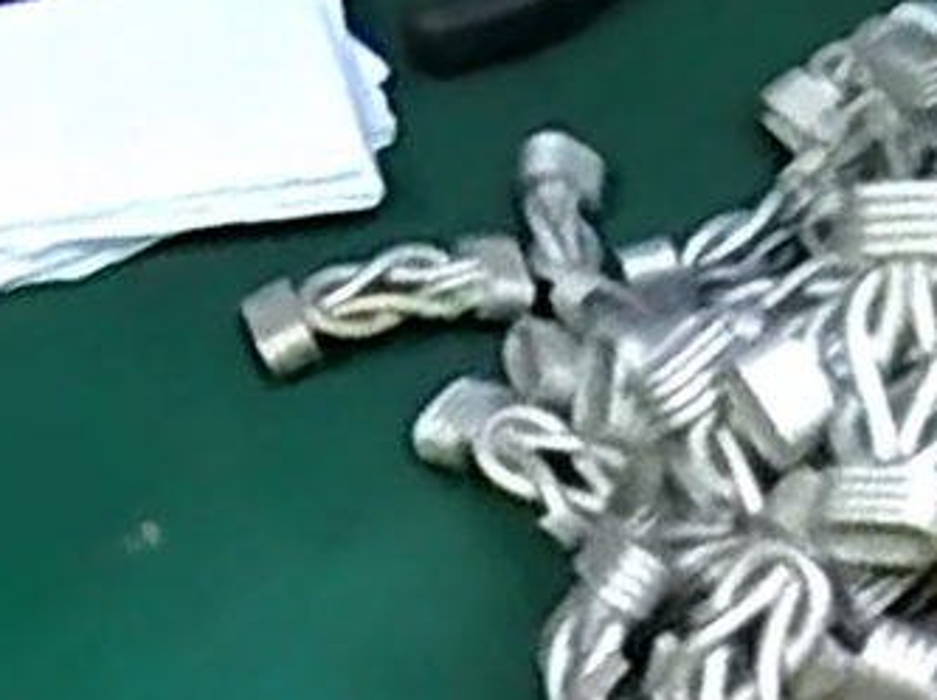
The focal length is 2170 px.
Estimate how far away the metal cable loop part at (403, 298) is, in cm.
34.3
